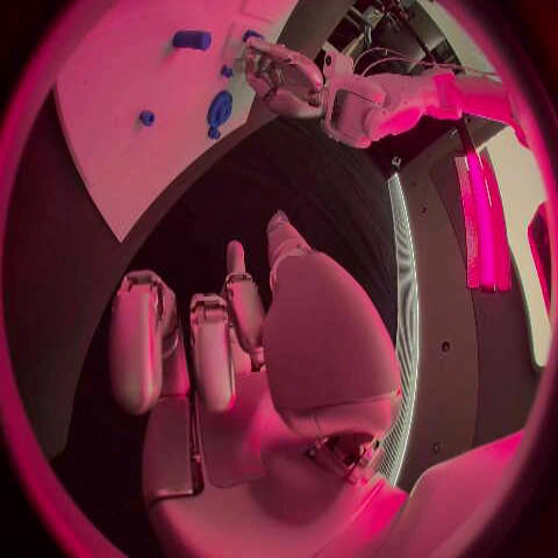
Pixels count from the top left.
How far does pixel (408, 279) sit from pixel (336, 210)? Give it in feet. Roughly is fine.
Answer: Best guess: 4 feet.
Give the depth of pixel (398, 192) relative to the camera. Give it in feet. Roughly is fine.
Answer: Roughly 6 feet from the viewpoint.
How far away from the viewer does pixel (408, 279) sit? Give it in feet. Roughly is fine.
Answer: 4 feet.
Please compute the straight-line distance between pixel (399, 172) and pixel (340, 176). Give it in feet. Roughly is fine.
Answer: Just about 6 feet.
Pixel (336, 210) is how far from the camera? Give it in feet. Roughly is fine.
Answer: It's 3 feet away.
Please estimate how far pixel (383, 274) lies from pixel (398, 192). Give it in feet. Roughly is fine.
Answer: Just about 5 feet.
